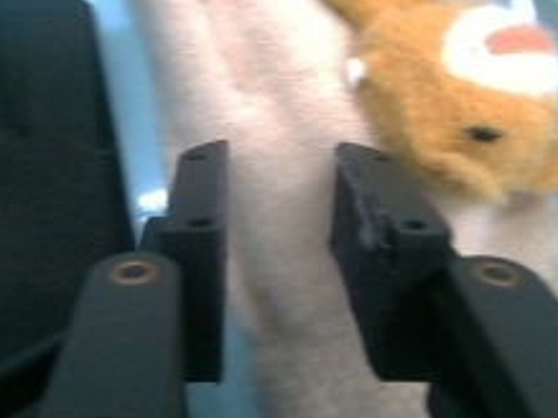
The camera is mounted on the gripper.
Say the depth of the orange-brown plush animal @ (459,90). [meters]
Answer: I'd say 0.095 m.
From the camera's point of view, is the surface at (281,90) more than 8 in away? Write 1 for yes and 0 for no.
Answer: 0
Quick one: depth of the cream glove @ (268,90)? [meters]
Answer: Approximately 0.110 m.
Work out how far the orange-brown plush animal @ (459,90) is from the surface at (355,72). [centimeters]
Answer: roughly 2.0 cm
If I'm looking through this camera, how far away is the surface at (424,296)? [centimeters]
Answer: The surface at (424,296) sits about 7.7 cm away.
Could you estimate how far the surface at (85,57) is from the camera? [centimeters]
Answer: I'd estimate 13.1 cm.
